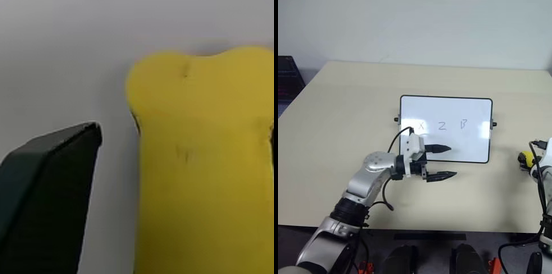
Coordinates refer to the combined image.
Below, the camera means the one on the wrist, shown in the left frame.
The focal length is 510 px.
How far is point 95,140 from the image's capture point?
10.5 cm

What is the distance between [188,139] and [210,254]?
2.3 centimetres

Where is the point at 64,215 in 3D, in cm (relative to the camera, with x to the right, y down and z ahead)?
(-1.1, 1.2, 8.3)

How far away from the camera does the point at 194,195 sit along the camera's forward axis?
9.8 cm

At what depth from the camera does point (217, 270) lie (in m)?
0.092

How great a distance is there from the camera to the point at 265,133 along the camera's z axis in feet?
0.329

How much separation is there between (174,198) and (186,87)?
0.024 meters

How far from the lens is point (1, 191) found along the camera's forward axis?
2.89 inches

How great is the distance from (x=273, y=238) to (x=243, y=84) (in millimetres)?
33

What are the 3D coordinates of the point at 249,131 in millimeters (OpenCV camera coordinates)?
(23, -1, 101)

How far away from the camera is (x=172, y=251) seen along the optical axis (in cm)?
9.5

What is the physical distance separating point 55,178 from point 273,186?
42mm

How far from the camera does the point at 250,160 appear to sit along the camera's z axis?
0.325 ft

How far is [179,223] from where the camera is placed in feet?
0.318

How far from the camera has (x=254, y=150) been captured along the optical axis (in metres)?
0.100

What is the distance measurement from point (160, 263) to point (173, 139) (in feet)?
0.081

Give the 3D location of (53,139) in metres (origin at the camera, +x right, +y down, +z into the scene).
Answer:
(-0.014, 0.000, 0.089)

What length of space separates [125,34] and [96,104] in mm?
22
